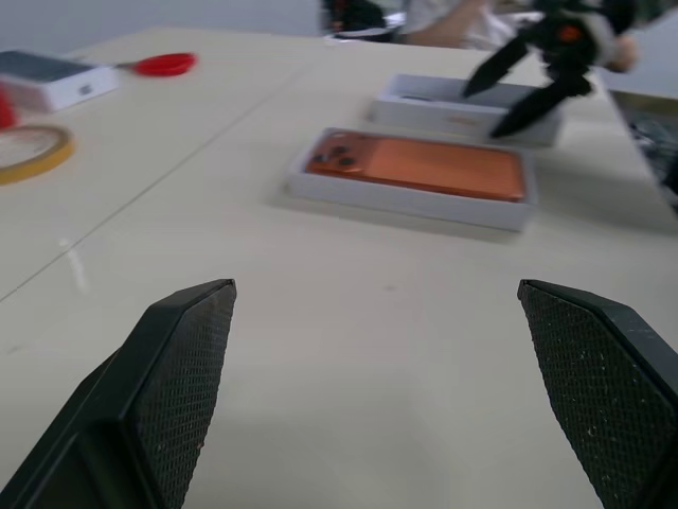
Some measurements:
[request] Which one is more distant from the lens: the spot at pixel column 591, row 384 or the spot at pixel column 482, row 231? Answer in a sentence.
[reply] The spot at pixel column 482, row 231 is the farther one.
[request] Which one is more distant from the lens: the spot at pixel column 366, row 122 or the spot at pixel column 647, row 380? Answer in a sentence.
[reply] The spot at pixel column 366, row 122 is the farther one.
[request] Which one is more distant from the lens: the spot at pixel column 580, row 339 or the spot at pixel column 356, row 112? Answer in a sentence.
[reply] The spot at pixel column 356, row 112 is the farther one.
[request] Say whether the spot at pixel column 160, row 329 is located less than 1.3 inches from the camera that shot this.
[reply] No.
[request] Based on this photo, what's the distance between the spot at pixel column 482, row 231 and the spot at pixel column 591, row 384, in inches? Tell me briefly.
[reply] Somewhere around 8.7 inches.
